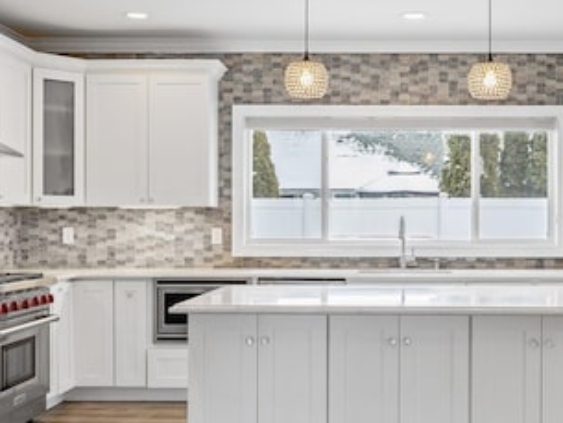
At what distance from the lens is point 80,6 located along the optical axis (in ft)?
19.0

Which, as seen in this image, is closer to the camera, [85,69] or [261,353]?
[261,353]

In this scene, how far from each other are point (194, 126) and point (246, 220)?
33.4 inches

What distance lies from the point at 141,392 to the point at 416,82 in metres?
3.05

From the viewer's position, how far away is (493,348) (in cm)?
367

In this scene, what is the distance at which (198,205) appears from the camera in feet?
21.2

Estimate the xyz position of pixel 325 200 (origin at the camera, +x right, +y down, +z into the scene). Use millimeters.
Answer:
(348, -85, 6768)

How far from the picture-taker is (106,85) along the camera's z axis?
6.47m

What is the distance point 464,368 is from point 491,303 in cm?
31

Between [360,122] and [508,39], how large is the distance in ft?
4.19

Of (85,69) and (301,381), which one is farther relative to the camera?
(85,69)

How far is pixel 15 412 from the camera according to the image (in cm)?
519

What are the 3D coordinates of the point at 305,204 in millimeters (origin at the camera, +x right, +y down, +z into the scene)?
(191, -57, 6785)

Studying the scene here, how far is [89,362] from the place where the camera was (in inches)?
243

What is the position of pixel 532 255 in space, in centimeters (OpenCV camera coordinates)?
(192, 34, 651)

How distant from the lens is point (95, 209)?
684 centimetres

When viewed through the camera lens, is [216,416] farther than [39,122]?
No

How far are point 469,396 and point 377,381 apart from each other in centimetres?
40

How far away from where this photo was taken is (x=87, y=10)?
19.3 feet

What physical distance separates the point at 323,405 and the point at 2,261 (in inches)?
138

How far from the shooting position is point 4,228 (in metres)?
6.50
